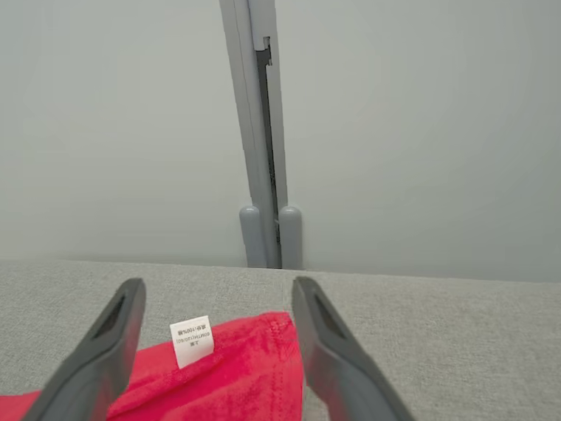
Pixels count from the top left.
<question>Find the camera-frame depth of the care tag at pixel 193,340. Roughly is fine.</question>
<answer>Approx. 221 millimetres</answer>
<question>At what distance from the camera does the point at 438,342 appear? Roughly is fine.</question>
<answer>Approx. 270 millimetres</answer>
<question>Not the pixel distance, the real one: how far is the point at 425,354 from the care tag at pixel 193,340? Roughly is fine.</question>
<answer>Approx. 161 millimetres</answer>
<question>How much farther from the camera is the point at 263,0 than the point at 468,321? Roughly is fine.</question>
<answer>Approx. 210 millimetres</answer>
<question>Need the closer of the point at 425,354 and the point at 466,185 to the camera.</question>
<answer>The point at 425,354</answer>
